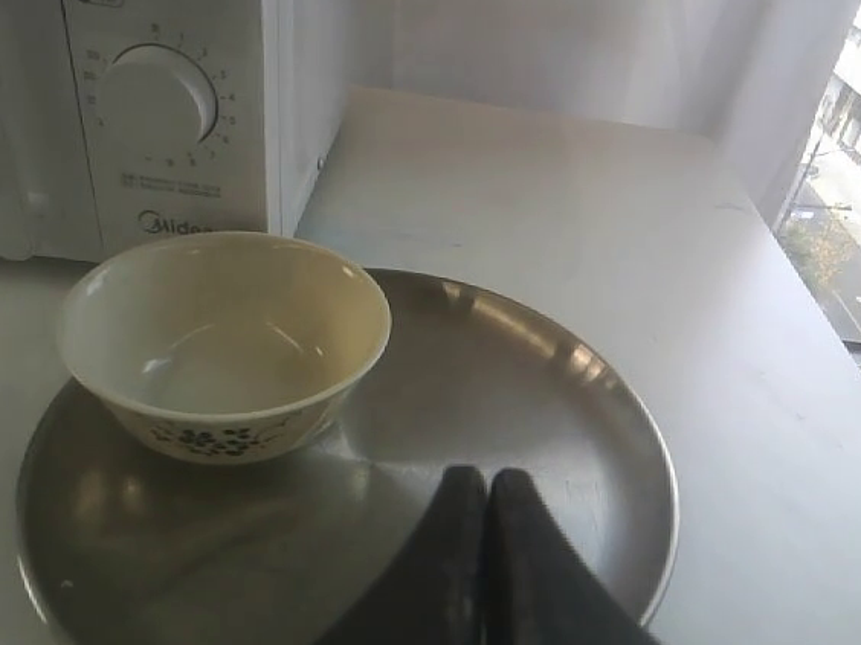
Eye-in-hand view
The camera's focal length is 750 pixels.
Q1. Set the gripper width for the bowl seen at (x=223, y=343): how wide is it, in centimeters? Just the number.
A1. 12.3

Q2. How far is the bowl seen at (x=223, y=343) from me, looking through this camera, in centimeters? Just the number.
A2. 37.4

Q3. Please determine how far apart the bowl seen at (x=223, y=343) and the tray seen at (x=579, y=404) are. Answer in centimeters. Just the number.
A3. 18.0

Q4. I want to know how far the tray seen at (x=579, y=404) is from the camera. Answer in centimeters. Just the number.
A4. 37.9

